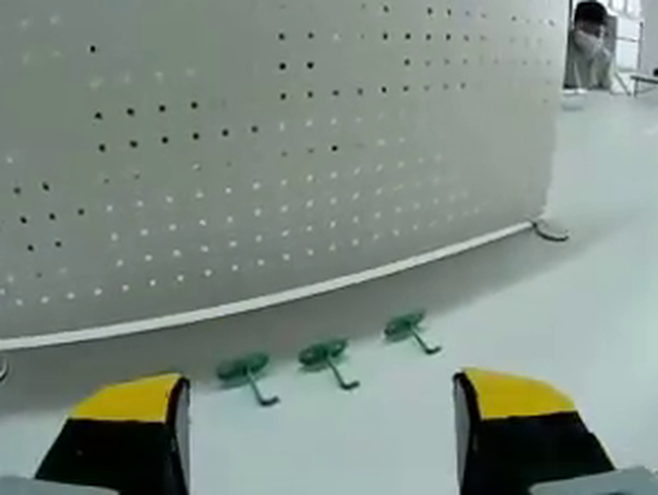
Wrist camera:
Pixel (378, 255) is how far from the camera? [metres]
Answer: 0.509 m
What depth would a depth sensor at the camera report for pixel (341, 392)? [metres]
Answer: 0.365 m
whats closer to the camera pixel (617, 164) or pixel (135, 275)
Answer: pixel (135, 275)
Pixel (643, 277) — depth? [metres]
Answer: 0.487 m
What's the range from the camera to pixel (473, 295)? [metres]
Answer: 0.483 m
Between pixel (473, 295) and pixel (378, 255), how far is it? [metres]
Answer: 0.112 m
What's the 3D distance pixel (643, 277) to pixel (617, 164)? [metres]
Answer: 0.499 m
